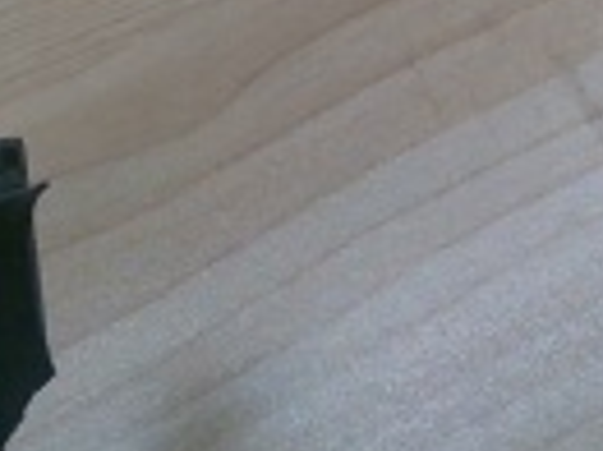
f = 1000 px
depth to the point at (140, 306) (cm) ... 13.4
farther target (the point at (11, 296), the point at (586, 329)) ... point at (586, 329)
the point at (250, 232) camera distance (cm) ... 13.5
